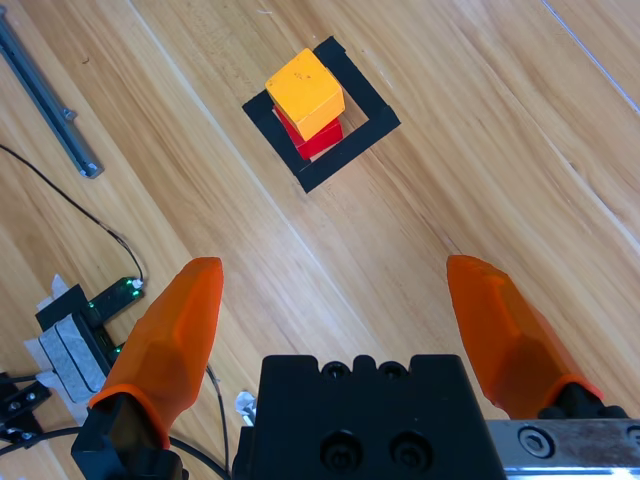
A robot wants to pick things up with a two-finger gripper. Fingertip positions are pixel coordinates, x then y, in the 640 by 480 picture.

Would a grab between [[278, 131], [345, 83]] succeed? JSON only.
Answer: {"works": true}

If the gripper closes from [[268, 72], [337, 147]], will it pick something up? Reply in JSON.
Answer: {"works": true}

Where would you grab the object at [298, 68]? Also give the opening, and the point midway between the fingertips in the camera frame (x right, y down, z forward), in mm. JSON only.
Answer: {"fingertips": [[277, 131], [343, 78]], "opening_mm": 64, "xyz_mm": [-8, -109, 298]}

